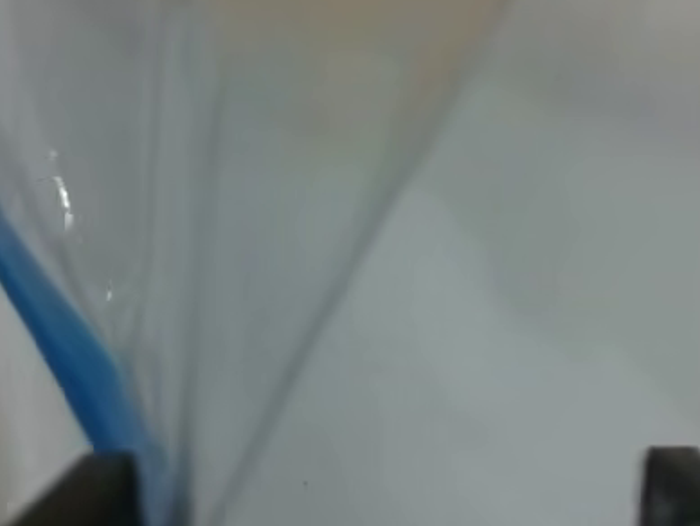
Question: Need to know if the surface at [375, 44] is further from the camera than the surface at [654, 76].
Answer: Yes

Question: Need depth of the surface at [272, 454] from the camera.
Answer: 30.0 cm

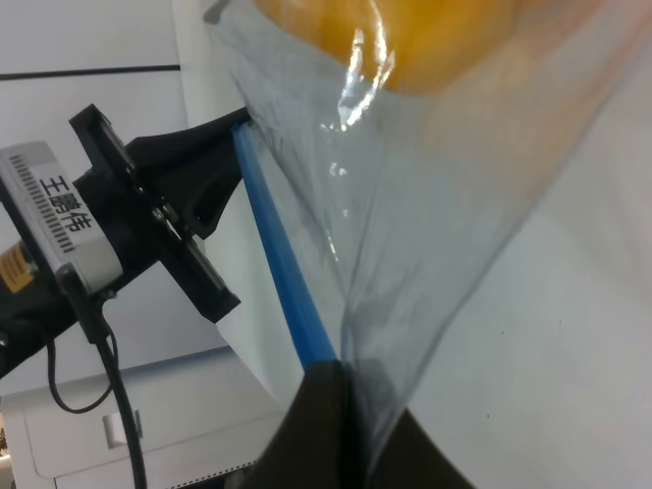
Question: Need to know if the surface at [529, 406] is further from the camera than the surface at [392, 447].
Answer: Yes

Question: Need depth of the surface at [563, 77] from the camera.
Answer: 20.7 cm

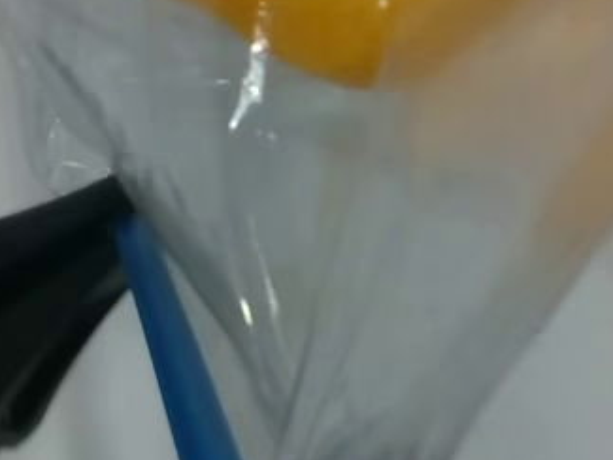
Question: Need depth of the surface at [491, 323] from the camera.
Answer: 25.2 cm

